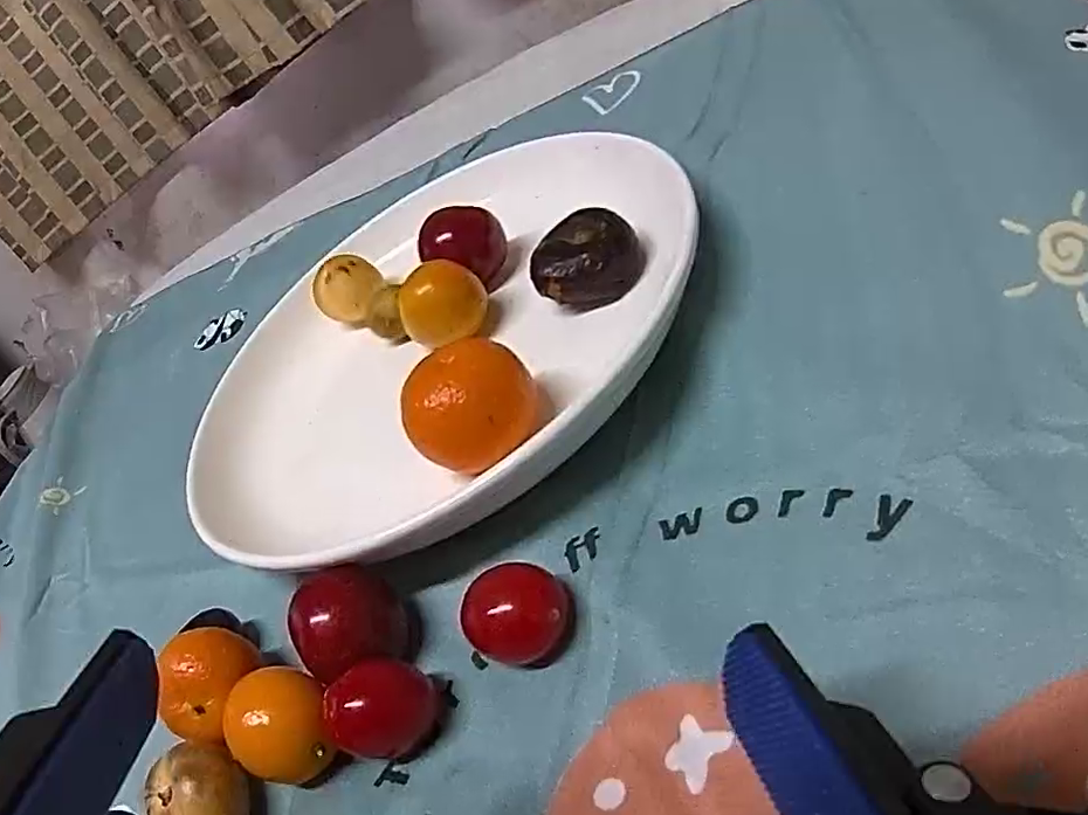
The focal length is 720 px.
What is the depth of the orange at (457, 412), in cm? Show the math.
Real size ≈ 4.4 cm
Opposite edges: (416, 447), (519, 361)
Apparent size = √((519 - 416)² + (447 - 361)²) = 134 px
Distance = focal length × real size / apparent size = 720 × 4.4 / 134 = 23.6 cm
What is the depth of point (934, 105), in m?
0.208
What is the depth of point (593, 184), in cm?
32.1
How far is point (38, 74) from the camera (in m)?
1.033
